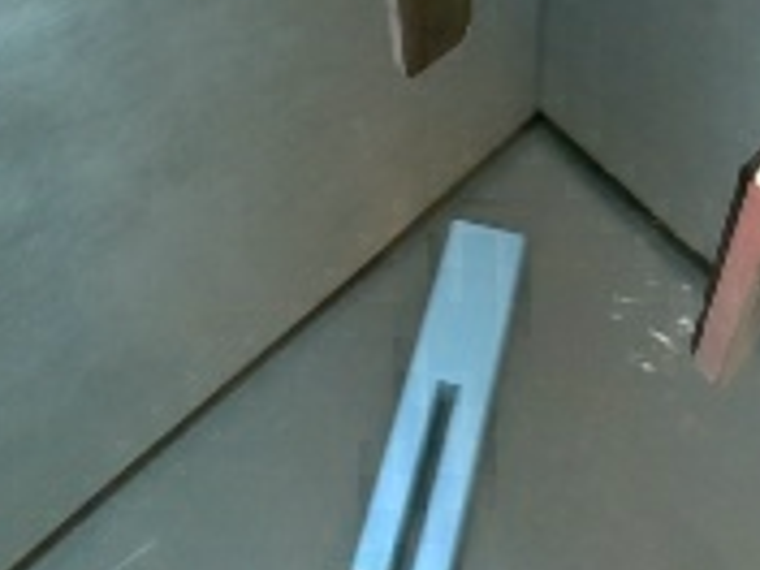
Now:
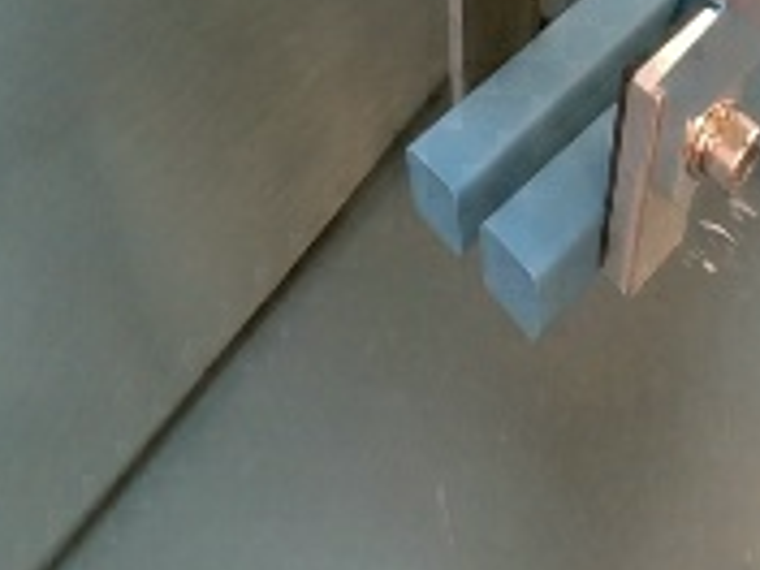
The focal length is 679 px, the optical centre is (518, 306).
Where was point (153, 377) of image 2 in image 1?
[227, 347]
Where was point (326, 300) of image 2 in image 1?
[356, 319]
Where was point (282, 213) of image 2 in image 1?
[334, 250]
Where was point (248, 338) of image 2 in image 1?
[297, 334]
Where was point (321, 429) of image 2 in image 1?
[334, 414]
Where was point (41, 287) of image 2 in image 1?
[164, 270]
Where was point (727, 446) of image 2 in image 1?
[624, 510]
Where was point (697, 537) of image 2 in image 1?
[583, 569]
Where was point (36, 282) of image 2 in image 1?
[162, 267]
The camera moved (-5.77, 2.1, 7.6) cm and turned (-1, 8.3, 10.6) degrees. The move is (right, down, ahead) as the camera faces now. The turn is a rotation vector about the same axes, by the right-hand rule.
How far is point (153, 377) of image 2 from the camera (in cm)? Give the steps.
In image 1: (227, 347)
Lens distortion: small, but non-square pixels can throw off triangulation
Depth by eye ≈ 22.8 cm
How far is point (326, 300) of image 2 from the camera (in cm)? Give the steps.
In image 1: (356, 319)
Lens distortion: small
Without the rotation = (356, 319) rotated by (1, -8.3, -10.6) degrees = (253, 348)
Disparity in x = 253 − 326 = -73 px
Pixels from centre = 253 − 518 = -265 px
Depth = (focal length × move right − pixels from centre × move ahead) / disparity = (679 × (-5.77) − (-265) × 7.6) / (-73) = (-3917.83 − (-2014)) / (-73) = -1903.83 / (-73) = 26.1 cm
